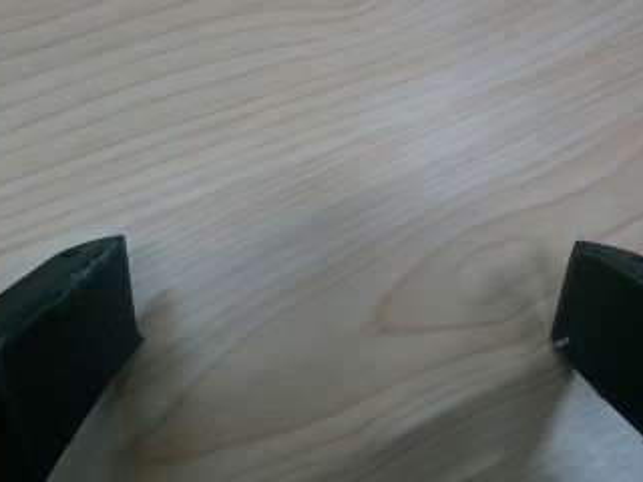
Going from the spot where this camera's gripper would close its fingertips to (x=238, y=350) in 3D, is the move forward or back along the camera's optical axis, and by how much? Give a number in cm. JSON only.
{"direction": "back", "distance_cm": 1.9}

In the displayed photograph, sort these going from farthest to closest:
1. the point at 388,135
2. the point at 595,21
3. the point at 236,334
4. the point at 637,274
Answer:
the point at 595,21, the point at 388,135, the point at 236,334, the point at 637,274

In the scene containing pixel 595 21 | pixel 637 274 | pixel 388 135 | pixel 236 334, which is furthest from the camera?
pixel 595 21

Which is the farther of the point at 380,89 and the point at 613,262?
the point at 380,89

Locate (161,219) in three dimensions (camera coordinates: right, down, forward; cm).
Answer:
(-4.0, -0.5, 10.7)

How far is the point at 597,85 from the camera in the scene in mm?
129

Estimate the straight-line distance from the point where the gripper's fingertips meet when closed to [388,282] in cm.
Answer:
1.6

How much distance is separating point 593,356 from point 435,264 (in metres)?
0.037

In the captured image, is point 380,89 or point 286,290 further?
point 380,89

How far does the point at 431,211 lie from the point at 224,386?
6.4cm

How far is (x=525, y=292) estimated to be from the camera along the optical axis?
0.103 m

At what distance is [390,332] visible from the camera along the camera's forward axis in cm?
9.8

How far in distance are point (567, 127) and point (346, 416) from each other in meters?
0.098

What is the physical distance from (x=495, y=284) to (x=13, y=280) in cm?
11.3

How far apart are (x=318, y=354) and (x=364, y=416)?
1.6 centimetres

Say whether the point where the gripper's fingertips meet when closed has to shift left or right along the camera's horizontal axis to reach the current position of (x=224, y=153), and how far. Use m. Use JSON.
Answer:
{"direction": "left", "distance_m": 0.031}

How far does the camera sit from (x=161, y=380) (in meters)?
0.091

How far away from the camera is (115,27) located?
134mm

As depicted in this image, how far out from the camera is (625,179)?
0.116 m

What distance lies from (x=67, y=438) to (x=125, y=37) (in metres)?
0.117

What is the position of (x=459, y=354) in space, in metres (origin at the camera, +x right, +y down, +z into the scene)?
(0.030, 0.025, 0.096)

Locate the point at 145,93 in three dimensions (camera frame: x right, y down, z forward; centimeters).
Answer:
(-5.1, -4.2, 12.3)

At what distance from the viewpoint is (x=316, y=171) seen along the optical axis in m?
0.114

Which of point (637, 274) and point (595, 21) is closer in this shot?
point (637, 274)

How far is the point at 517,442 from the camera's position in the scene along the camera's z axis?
89 millimetres

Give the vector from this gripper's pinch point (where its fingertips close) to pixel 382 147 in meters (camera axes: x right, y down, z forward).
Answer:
(0.011, -0.033, 0.004)

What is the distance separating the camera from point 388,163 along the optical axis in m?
0.116
